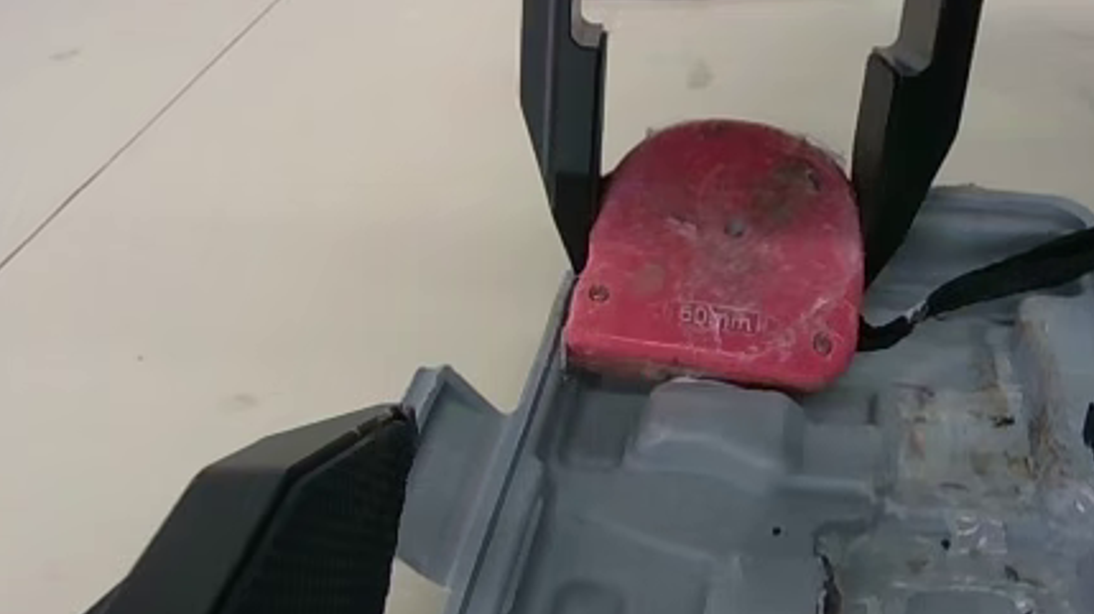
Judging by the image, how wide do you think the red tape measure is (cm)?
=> About 5.6 centimeters.
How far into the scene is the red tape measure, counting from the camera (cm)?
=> About 20.4 centimeters.
